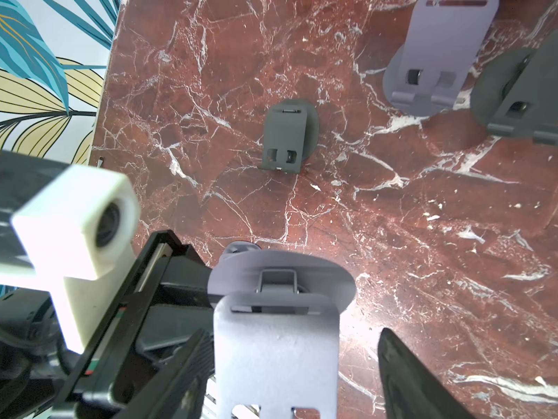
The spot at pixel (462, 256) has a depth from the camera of 252 mm.
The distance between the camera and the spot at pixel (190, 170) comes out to 400 mm.
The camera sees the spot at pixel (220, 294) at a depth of 132 mm.
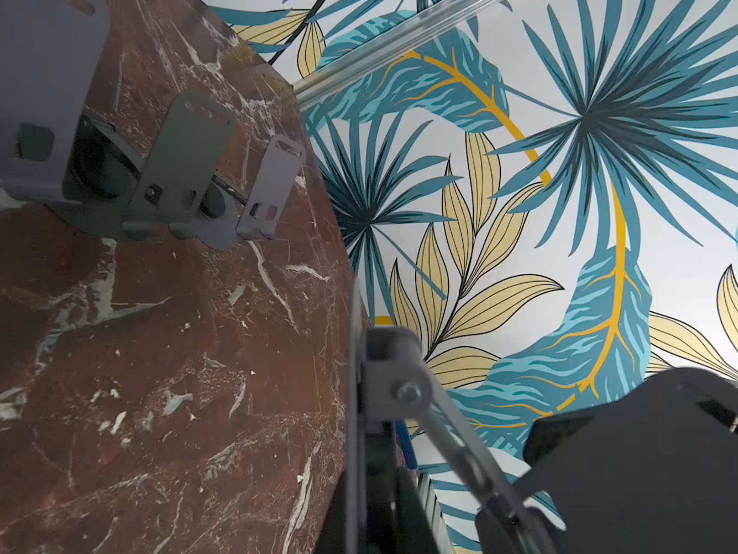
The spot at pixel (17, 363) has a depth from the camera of 171 mm.
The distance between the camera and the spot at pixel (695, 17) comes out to 571 mm.
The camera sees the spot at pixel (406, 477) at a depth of 89 mm.
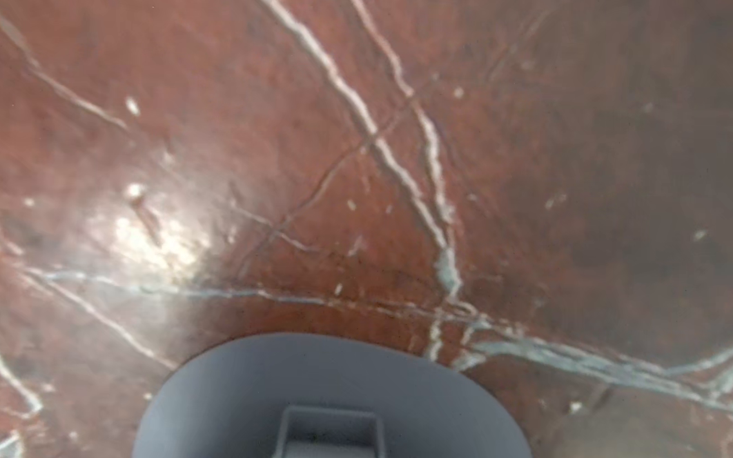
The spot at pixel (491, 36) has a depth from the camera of 71 mm.
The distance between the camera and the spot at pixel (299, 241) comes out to 77 mm.
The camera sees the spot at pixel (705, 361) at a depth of 85 mm.
